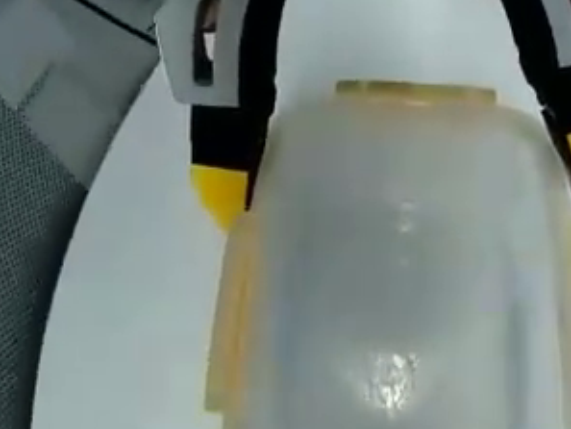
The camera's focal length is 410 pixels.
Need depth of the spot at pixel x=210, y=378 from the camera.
approximately 182 mm

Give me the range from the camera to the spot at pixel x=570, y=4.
approximately 77 mm

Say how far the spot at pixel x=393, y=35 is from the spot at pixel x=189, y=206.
approximately 193 mm

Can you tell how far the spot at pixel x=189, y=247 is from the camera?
approximately 222 mm

